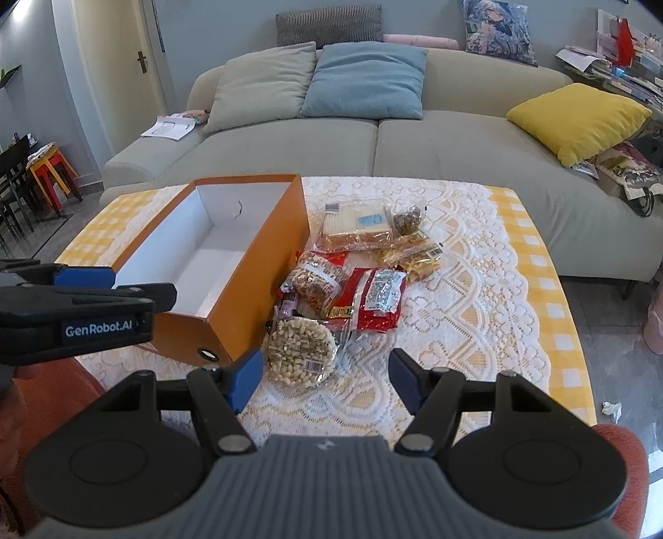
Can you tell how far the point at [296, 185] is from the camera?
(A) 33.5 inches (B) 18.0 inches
(B)
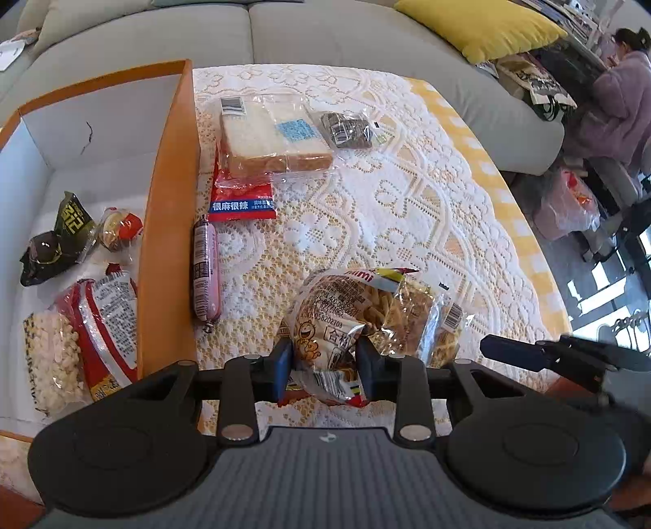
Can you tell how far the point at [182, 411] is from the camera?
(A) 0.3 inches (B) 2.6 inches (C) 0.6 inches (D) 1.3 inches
(B)
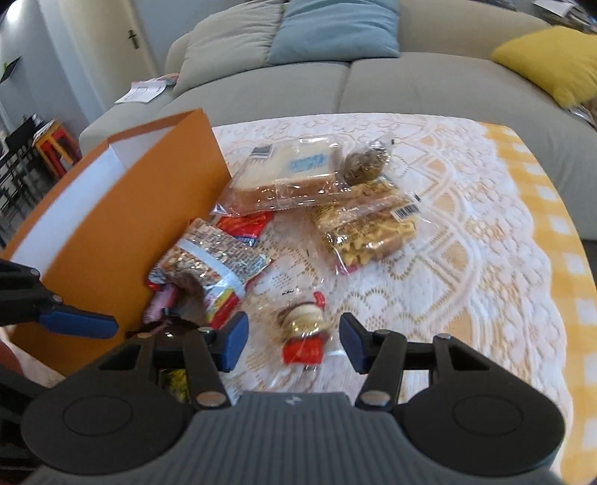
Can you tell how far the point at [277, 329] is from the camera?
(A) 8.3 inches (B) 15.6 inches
(A)
